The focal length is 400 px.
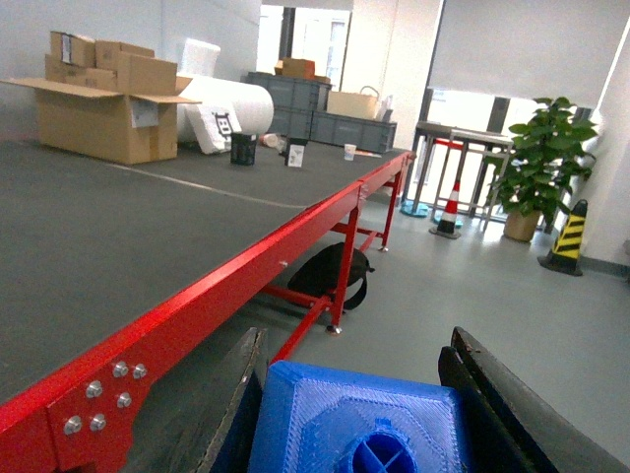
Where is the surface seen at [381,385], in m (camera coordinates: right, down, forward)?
(0.012, 0.027, 0.076)

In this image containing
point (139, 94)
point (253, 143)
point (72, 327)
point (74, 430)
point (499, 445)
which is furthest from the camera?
point (253, 143)

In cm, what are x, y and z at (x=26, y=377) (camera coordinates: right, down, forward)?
(-32.6, 14.8, 43.5)

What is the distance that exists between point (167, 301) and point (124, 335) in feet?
0.354

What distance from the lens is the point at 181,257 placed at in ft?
2.613

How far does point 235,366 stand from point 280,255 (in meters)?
0.905

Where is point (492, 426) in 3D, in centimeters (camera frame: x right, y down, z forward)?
(3.1, 3.3, 7.0)

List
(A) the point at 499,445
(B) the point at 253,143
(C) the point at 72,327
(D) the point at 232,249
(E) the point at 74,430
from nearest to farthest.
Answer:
(A) the point at 499,445 → (E) the point at 74,430 → (C) the point at 72,327 → (D) the point at 232,249 → (B) the point at 253,143

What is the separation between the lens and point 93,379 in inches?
17.89

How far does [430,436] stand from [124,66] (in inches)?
63.01

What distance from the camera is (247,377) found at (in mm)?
78

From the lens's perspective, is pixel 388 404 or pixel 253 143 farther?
pixel 253 143

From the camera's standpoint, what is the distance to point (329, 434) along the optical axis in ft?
0.218

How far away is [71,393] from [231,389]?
457 millimetres

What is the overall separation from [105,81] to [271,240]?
0.970 m

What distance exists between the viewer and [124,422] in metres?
0.513

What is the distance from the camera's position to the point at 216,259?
81.0 cm

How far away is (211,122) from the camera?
6.088ft

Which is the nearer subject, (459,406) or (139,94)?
(459,406)

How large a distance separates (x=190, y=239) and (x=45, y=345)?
0.422 metres

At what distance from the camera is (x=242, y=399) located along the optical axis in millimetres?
73

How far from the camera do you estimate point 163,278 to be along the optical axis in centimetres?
70.6

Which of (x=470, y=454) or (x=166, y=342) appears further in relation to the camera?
(x=166, y=342)
